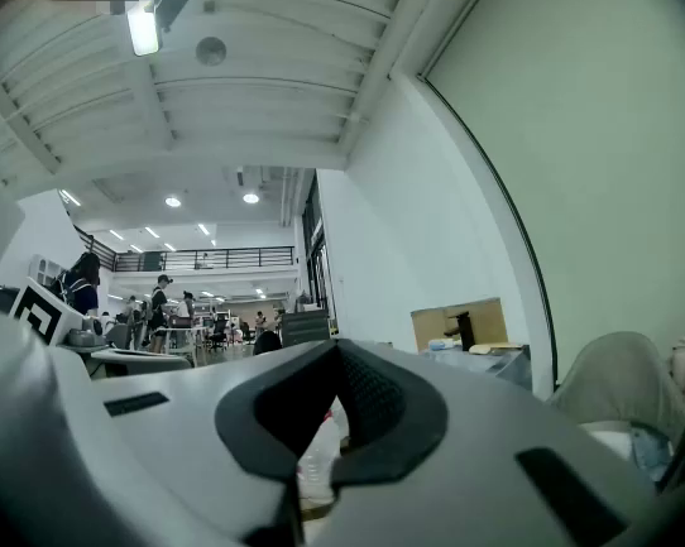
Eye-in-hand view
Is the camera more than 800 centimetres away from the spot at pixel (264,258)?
No
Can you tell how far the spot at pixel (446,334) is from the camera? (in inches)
28.4 inches
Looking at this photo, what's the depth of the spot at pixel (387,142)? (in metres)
1.292 metres
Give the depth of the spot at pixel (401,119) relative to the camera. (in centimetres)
108.9 centimetres
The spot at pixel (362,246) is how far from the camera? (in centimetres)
191.4 centimetres
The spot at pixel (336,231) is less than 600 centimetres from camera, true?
Yes
